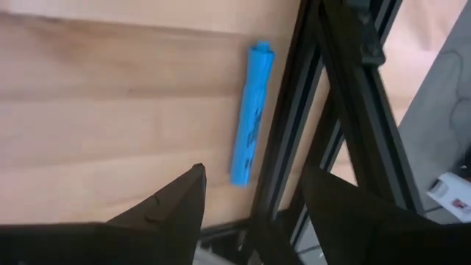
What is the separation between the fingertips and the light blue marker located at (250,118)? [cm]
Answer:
8.2 cm
